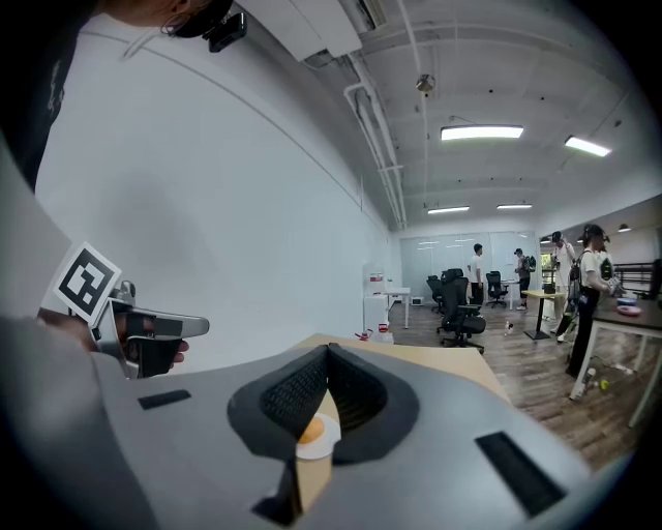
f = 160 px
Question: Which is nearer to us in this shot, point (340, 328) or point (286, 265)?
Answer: point (286, 265)

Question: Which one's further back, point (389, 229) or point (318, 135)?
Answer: point (389, 229)

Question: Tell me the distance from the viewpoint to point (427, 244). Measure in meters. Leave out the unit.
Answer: 3.99

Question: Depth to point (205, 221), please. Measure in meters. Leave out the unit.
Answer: 0.46

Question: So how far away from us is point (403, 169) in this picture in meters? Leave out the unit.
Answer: 3.03

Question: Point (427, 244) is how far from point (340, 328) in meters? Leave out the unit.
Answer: 3.89

